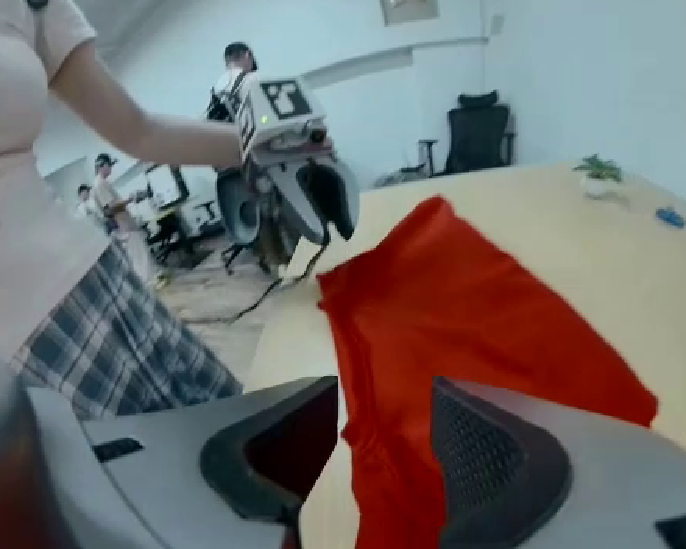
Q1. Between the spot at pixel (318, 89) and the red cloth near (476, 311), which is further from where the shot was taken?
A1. the spot at pixel (318, 89)

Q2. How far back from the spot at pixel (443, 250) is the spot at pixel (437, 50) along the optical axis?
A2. about 104.5 cm

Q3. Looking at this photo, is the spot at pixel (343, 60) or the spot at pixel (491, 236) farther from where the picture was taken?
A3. the spot at pixel (343, 60)

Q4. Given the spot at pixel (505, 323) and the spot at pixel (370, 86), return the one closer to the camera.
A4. the spot at pixel (505, 323)

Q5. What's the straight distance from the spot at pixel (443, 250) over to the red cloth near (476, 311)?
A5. about 11.6 cm

